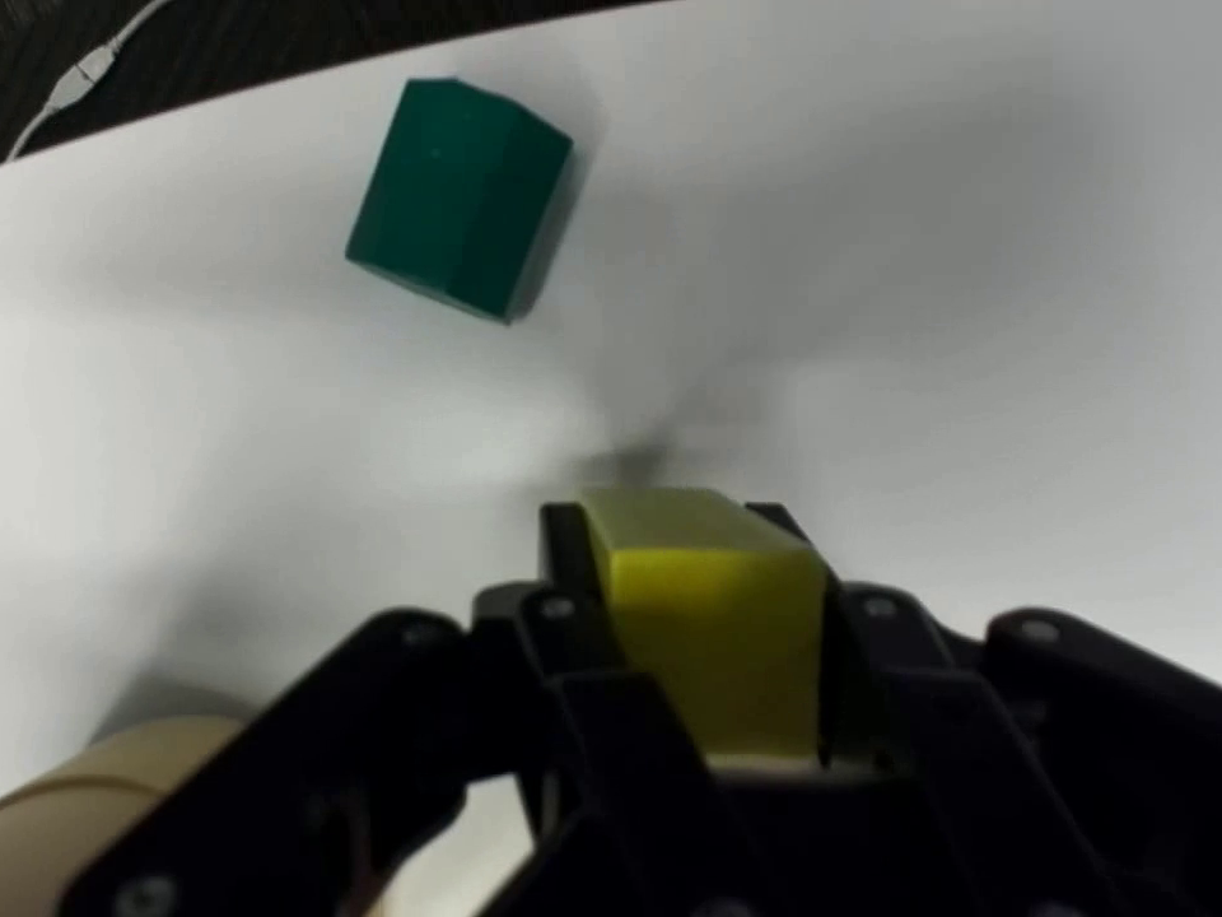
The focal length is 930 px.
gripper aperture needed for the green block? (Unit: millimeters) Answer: 37
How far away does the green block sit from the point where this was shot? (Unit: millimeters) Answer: 190
